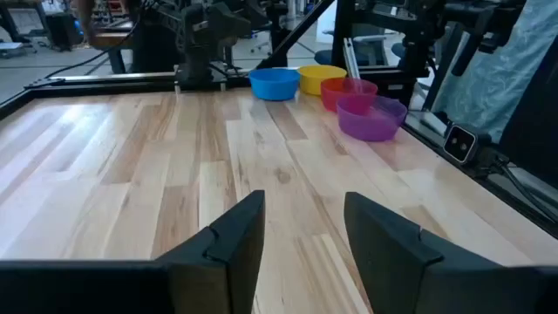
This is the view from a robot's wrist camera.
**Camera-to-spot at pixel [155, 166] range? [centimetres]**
40.4

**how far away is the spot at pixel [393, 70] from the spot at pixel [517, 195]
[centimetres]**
46.0

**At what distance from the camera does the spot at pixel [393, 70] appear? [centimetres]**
71.4

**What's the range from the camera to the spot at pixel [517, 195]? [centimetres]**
34.4

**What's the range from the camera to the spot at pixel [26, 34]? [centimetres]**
337.3

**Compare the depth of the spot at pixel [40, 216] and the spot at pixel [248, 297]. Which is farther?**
spot at pixel [40, 216]

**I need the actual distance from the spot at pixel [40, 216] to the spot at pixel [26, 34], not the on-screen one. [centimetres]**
444.1

